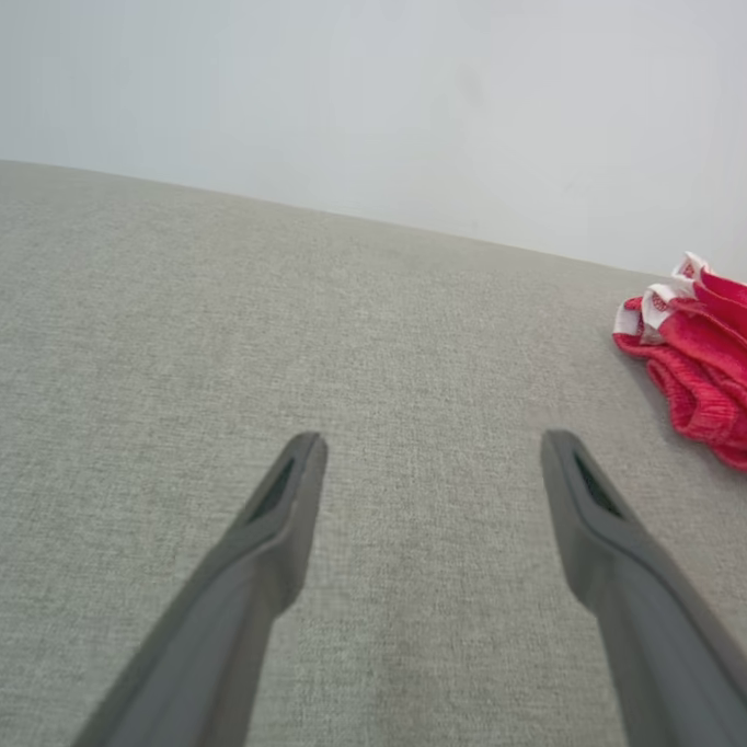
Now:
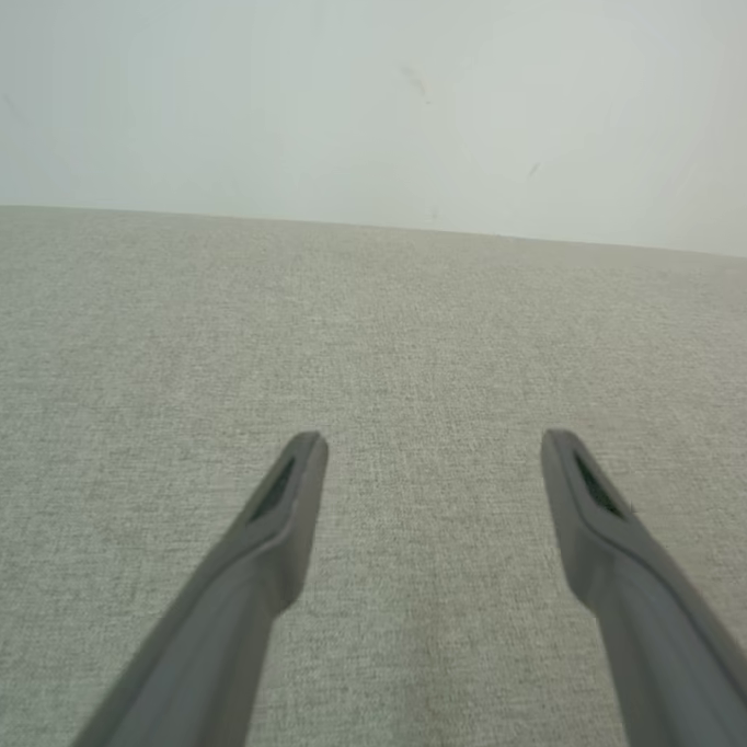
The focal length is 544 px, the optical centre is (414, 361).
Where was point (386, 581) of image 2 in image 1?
[416, 573]
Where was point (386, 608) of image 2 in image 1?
[414, 600]
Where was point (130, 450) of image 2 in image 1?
[179, 418]
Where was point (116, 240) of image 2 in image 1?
[171, 213]
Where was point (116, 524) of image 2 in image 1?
[162, 487]
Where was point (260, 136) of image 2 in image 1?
[311, 127]
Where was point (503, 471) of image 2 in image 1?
[534, 482]
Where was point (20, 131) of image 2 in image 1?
[79, 96]
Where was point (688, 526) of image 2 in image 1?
[709, 557]
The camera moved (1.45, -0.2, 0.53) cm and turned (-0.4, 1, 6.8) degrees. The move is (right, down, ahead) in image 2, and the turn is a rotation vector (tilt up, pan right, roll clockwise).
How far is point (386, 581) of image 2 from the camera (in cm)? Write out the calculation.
In image 1: (416, 573)
Lens distortion: small
With the camera's turn undone = (416, 573) rotated by (0.4, -1, -6.8) degrees = (431, 567)
Disparity in x = 431 - 386 = 45 px
Pixels from centre = 431 - 414 = 17 px
Depth = (focal length * move right - pixels from centre * move ahead) / disparity = (544 * 1.45 - 17 * 0.53) / 45 = (788.8 - 9.01) / 45 = 779.79 / 45 = 17.3 cm
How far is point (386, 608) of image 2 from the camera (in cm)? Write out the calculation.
In image 1: (414, 600)
Lens distortion: small
With the camera's turn undone = (414, 600) rotated by (0.4, -1, -6.8) degrees = (433, 594)
Disparity in x = 433 - 386 = 47 px
Pixels from centre = 433 - 414 = 19 px
Depth = (focal length * move right - pixels from centre * move ahead) / disparity = (544 * 1.45 - 19 * 0.53) / 47 = (788.8 - 10.07) / 47 = 778.73 / 47 = 16.6 cm
